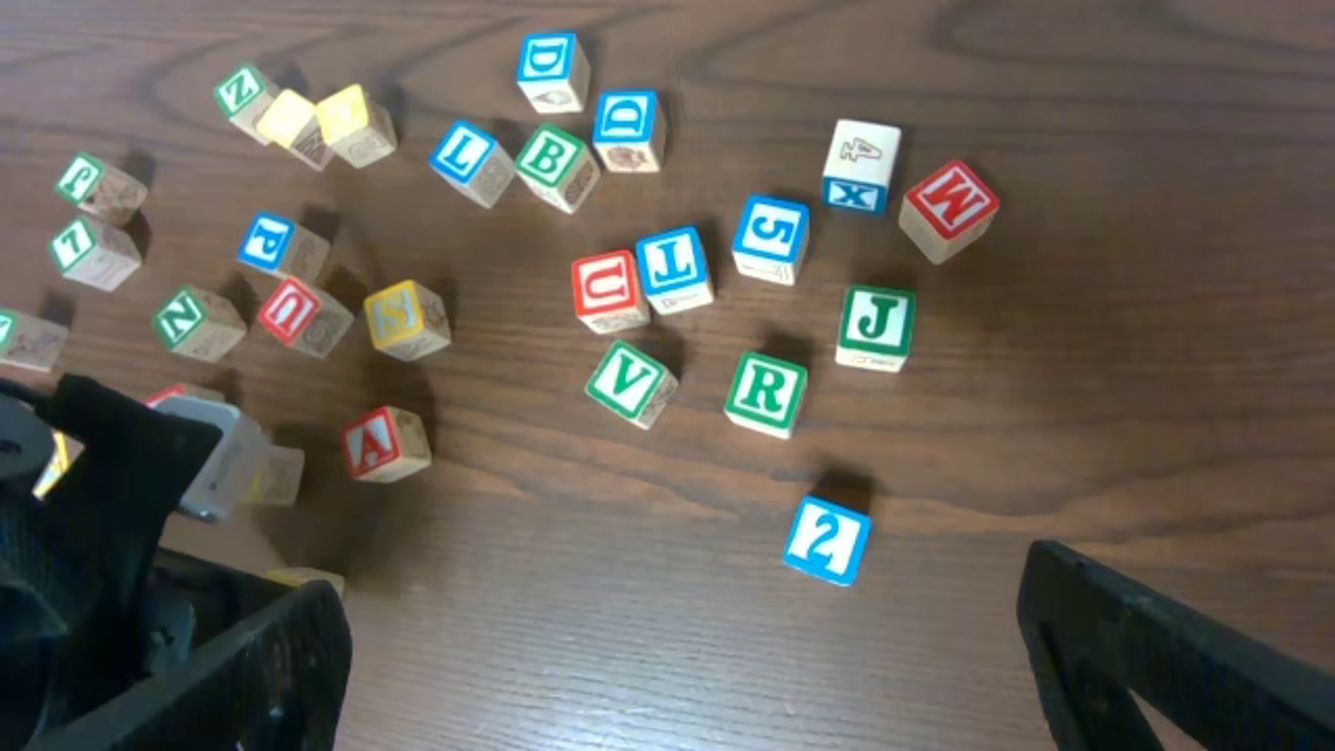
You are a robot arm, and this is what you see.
How wide is the green picture cube at (766,393) where the fingers would close on it?
A. 1.2 inches
B. 1.9 inches
A.
Ranking the yellow block at (345,107) and the green picture cube at (766,393) by distance from the camera, which comes out farther?
A. the yellow block
B. the green picture cube
A.
How far would I have to move to get from the yellow block at (345,107) to the green picture cube at (766,393) in a straight line?
A. 2.7 inches
B. 11.6 inches
C. 5.6 inches
B.
